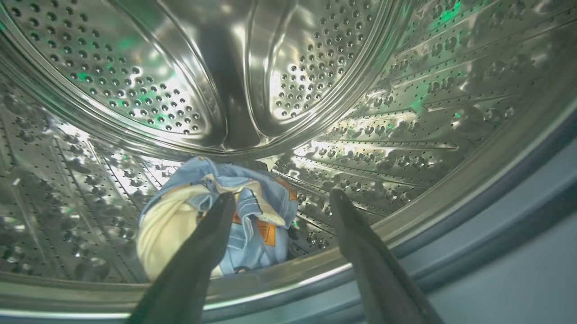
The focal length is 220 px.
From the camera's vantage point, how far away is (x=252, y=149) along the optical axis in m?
0.365

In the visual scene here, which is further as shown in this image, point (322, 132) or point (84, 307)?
point (322, 132)

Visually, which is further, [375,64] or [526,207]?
[375,64]

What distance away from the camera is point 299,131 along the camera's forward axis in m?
0.351

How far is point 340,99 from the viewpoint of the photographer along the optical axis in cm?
32.5

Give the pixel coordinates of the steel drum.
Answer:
(135,89)

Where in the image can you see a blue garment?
(252, 216)

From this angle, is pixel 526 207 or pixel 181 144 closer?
pixel 526 207

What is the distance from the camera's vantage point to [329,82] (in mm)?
322

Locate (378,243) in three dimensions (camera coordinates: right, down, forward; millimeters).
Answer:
(29, 22, 69)

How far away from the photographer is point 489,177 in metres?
0.108

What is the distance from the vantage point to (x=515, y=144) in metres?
0.102

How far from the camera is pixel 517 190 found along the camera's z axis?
9.7 cm

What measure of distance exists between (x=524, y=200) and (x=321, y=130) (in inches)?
10.45

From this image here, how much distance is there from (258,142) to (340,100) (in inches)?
5.59

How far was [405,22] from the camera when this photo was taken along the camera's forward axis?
0.252 m

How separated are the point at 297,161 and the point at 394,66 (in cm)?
18.3

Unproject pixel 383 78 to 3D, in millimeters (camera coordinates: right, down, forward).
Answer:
(128, -127, 289)

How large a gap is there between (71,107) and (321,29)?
324mm
